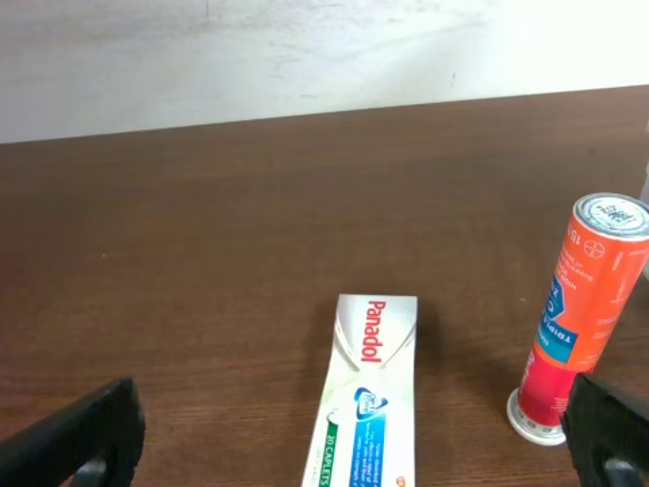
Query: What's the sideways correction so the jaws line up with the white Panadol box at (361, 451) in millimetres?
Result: right: 2mm
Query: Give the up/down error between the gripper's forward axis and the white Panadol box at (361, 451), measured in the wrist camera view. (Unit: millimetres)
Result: down: 104mm
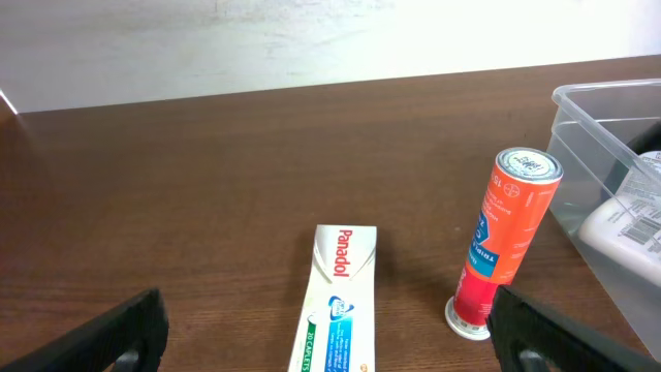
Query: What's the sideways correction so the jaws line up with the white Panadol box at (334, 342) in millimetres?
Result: right: 2mm
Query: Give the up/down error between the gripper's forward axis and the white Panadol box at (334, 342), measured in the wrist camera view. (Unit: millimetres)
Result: down: 103mm
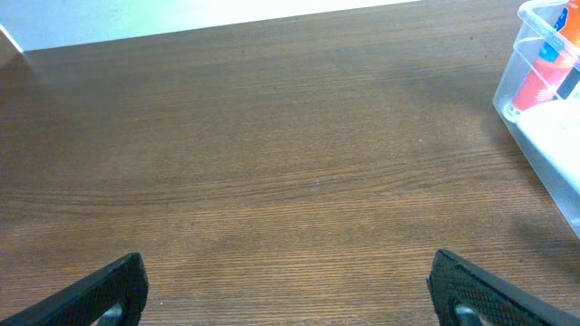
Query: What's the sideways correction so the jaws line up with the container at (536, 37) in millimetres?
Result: right: 207mm
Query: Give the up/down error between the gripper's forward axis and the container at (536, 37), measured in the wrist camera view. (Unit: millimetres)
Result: up: 60mm
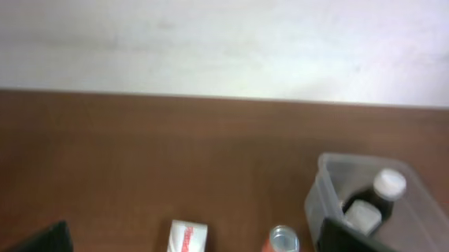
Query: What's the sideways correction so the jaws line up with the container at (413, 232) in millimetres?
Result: right: 298mm
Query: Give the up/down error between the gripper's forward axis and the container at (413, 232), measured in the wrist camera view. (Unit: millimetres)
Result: down: 195mm
